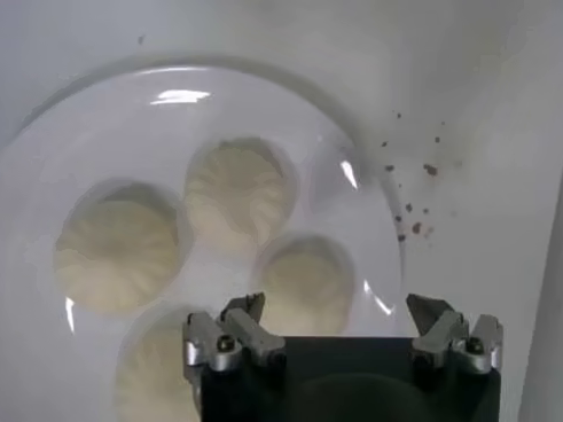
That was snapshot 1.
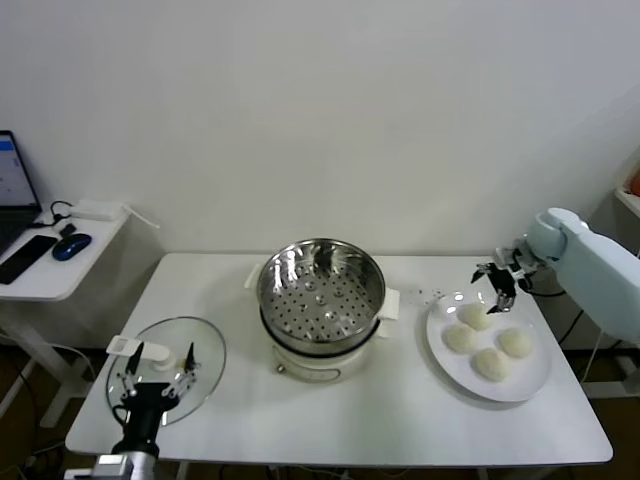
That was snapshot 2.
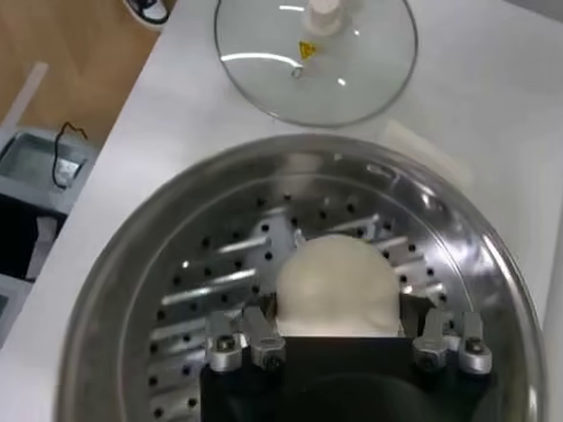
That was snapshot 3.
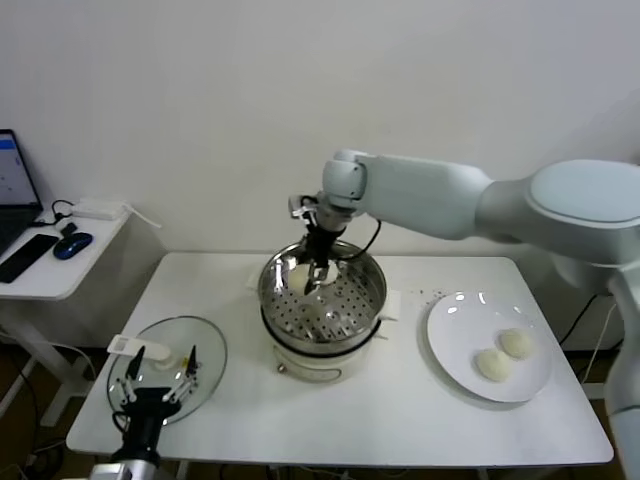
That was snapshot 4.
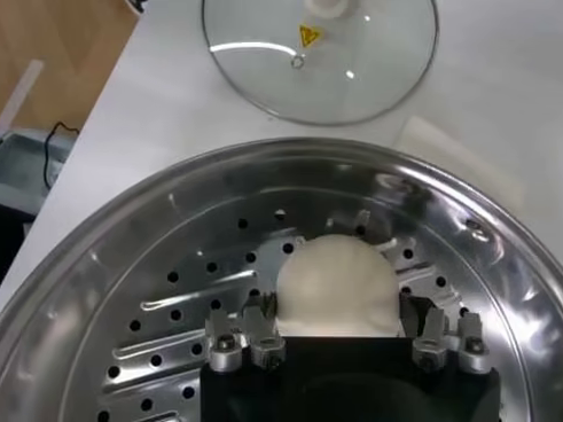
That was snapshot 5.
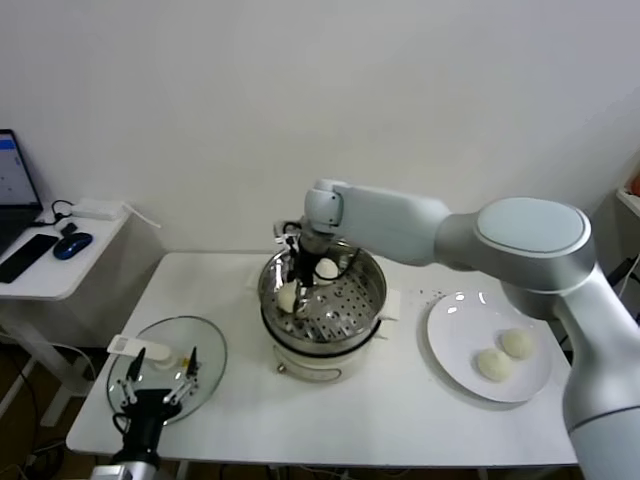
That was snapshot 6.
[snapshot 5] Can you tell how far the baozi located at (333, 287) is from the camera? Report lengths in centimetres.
I'd estimate 22.4 cm.
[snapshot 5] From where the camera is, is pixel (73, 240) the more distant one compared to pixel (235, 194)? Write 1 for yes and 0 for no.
0
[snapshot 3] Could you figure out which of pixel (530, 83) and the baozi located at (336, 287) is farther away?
Pixel (530, 83) is more distant.
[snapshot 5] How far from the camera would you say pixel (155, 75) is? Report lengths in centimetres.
44.2 cm.
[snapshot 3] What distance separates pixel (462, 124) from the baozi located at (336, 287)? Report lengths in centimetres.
I get 39.1 cm.
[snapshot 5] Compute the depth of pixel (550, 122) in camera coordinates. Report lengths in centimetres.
Somewhere near 42.3 cm.
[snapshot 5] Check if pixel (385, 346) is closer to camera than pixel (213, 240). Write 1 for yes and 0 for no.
1
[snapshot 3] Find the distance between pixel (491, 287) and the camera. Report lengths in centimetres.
24.0 cm from the camera.
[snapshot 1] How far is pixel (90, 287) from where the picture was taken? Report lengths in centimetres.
27.5 cm.
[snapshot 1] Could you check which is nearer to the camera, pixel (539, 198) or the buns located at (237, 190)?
The buns located at (237, 190) sit closer.
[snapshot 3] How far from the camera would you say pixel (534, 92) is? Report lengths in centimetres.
Depth: 51.4 cm.
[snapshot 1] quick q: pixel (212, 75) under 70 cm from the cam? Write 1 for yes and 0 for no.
1
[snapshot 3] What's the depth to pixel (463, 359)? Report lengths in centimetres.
Maybe 14.3 cm.
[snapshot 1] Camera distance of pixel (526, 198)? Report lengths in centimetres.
About 35.7 cm.
